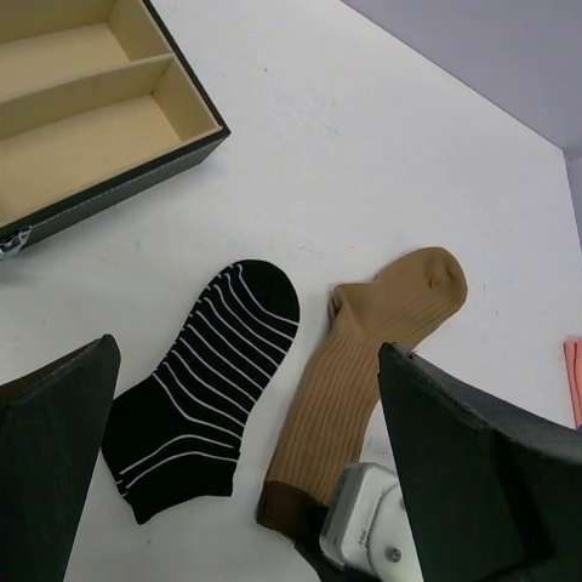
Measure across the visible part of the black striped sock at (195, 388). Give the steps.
Actual span ≈ 19.2 cm
Endpoints: (142, 523), (247, 261)
Span in the image = √((247 − 142)² + (523 − 261)²) = 282 px
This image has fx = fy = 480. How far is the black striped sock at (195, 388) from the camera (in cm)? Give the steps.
Depth = focal length × actual span / span in the image = 480 × 19.2 / 282 = 32.7 cm
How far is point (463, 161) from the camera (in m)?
0.60
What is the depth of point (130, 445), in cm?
28.9
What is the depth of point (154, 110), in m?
0.35
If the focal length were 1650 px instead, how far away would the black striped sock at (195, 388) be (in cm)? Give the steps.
Depth = focal length × actual span / span in the image = 1650 × 19.2 / 282 = 112.3 cm
